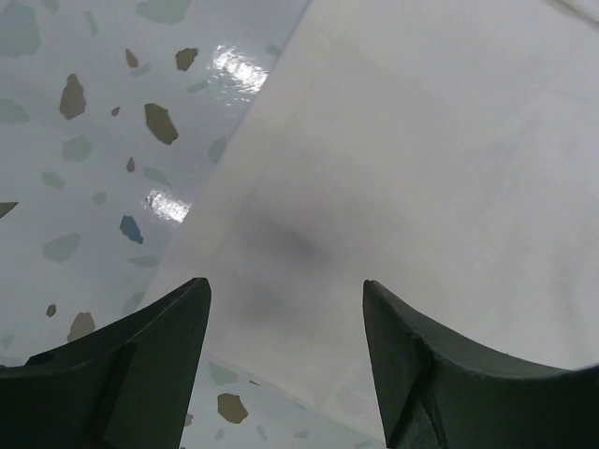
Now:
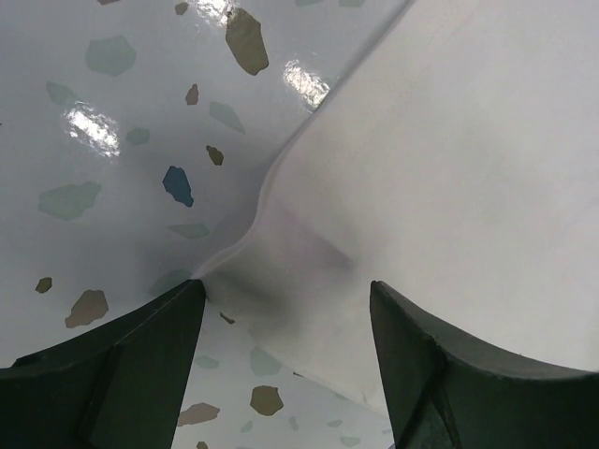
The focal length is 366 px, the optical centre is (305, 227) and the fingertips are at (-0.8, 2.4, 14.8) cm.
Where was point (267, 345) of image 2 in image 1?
[222, 355]
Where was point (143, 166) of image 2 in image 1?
[106, 217]
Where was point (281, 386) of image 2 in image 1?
[242, 394]
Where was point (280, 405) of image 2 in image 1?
[245, 413]
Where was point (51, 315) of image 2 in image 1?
[57, 334]
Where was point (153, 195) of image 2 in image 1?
[115, 238]
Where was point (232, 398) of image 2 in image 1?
[201, 406]
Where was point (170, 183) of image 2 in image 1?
[125, 228]
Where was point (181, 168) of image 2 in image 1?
[131, 216]
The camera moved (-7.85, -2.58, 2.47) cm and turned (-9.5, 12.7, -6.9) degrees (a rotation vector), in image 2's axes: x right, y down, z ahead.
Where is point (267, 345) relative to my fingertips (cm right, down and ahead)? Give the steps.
Match in image 1: (222, 355)
Lens distortion: small
Without the rotation = (222, 355) rotated by (9.5, -12.7, 6.9) degrees = (124, 281)
Disparity in x = 124 − 267 = -143 px
Pixels from centre = 124 − 305 = -181 px
Depth = (focal length × move right − pixels from centre × move ahead) ÷ disparity = (366 × (-7.85) − (-181) × 2.47) ÷ (-143) = (-2873.1 − (-447.07)) ÷ (-143) = -2426.03 ÷ (-143) = 17.0 cm
Right of the camera = (x − centre x) × depth ÷ focal length = (267 − 305) × 17.0 ÷ 366 = -1.8 cm
Down from the camera = (y − centre y) × depth ÷ focal length = (345 − 227) × 17.0 ÷ 366 = 5.5 cm
From the fingertips = (right, down, depth) − fingertips = (-1.8, 5.5, 17.0) − (-0.8, 2.4, 14.8) = (-1.0, 3.1, 2.2) cm
Is that point where the fingertips would close? no
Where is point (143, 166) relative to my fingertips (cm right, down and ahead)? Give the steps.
Match in image 1: (106, 217)
Lens distortion: small
Without the rotation = (106, 217) rotated by (9.5, -12.7, 6.9) degrees = (-16, 114)
Disparity in x = -16 − 143 = -159 px
Pixels from centre = -16 − 305 = -321 px
Depth = (focal length × move right − pixels from centre × move ahead) ÷ disparity = (366 × (-7.85) − (-321) × 2.47) ÷ (-159) = (-2873.1 − (-792.87)) ÷ (-159) = -2080.23 ÷ (-159) = 13.1 cm
Right of the camera = (x − centre x) × depth ÷ focal length = (143 − 305) × 13.1 ÷ 366 = -5.8 cm
Down from the camera = (y − centre y) × depth ÷ focal length = (166 − 227) × 13.1 ÷ 366 = -2.2 cm
From the fingertips = (right, down, depth) − fingertips = (-5.8, -2.2, 13.1) − (-0.8, 2.4, 14.8) = (-5.0, -4.6, -1.7) cm
Is that point where the fingertips would close? no
